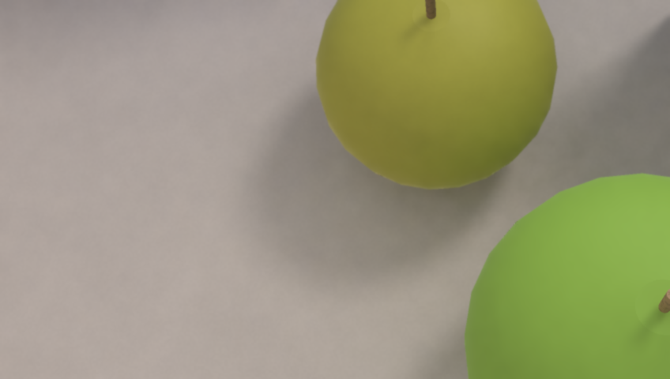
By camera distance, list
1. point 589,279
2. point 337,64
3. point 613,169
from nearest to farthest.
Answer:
point 589,279 → point 337,64 → point 613,169

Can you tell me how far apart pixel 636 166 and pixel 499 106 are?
2.53 inches

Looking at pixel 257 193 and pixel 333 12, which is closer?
pixel 333 12

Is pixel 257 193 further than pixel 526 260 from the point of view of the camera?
Yes

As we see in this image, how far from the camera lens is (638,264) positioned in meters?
0.228

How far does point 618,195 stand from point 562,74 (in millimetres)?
92

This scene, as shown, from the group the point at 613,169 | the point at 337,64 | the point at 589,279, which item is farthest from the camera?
the point at 613,169

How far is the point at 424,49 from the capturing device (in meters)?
0.268

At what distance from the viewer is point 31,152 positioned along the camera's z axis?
1.112ft

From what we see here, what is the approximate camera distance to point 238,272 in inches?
12.47

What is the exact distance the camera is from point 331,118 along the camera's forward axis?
291 mm

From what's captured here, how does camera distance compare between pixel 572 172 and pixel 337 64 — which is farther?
pixel 572 172

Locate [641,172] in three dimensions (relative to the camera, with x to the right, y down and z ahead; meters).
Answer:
(0.089, -0.005, 0.313)

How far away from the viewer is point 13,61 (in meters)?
0.351

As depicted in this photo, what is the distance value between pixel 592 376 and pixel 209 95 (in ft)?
0.534

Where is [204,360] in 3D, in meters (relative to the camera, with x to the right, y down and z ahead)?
(-0.037, 0.049, 0.309)

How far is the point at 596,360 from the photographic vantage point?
223mm

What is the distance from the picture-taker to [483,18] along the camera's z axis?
10.64 inches

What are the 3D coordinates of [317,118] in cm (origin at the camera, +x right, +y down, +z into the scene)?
(-0.5, -2.2, 33.1)

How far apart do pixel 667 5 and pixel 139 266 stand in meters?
0.179

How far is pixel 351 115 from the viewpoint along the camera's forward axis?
0.920ft

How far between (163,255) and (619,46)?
0.152 metres

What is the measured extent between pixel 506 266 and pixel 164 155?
13.0cm
